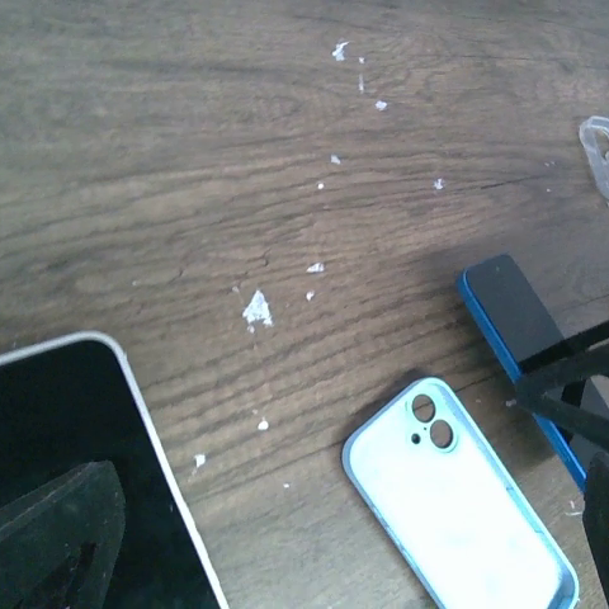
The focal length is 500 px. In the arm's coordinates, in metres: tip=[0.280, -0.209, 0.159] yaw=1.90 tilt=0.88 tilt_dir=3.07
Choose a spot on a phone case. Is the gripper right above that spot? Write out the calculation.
Phone case: at (449, 504)
Spot straight below the gripper: (208, 492)
Offset right in the picture ≈ 0.130 m
Offset up in the picture ≈ -0.005 m
Picture right, in the arm's axes = (cos(yaw), sin(yaw)) = (cos(1.90), sin(1.90)) = (-0.323, 0.946)
Picture up, in the arm's axes = (-sin(yaw), cos(yaw)) = (-0.946, -0.323)
Move = offset right * picture right + offset up * picture up = 0.130 * (-0.323, 0.946) + (-0.005) * (-0.946, -0.323) = (-0.037, 0.125) m
Target = tip + move = (0.280, -0.209) + (-0.037, 0.125) = (0.243, -0.084) m
Distance to move = sqrt((-0.037)^2 + 0.125^2) = 0.130 m
Lined up (within 0.02 m)? 0.130 >= 0.02, so no
